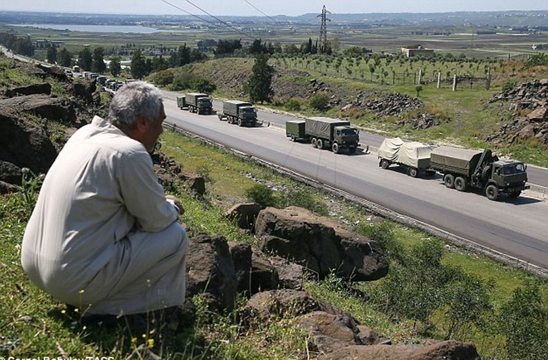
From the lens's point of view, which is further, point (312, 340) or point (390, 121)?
point (390, 121)

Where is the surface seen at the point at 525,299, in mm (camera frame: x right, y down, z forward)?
(6489, 3085, 14906)

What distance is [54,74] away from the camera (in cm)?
2928

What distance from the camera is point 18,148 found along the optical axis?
10406mm

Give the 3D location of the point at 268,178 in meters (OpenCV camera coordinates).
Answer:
(-0.31, -0.07, 35.00)

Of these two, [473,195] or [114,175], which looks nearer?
[114,175]

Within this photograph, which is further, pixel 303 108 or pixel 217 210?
pixel 303 108

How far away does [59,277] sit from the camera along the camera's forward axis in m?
4.42

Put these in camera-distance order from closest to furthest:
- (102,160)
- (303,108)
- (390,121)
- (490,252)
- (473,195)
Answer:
(102,160), (490,252), (473,195), (390,121), (303,108)

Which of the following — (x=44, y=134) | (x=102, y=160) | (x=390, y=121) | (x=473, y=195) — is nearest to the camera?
(x=102, y=160)

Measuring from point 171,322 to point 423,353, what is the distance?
257 cm

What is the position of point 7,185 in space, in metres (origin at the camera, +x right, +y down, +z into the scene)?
(-3.92, 0.08, 8.51)

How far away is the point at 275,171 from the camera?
36188mm

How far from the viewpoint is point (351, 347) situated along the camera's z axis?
5.82 metres

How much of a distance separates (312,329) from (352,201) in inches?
920

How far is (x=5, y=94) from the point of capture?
57.4 ft

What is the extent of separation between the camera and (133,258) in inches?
178

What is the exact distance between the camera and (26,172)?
823 cm

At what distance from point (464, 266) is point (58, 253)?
62.1 ft

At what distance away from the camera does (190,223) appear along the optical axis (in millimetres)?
10734

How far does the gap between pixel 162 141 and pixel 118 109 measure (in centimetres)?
4231

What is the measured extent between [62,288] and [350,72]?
3056 inches

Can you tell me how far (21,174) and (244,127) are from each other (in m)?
46.4
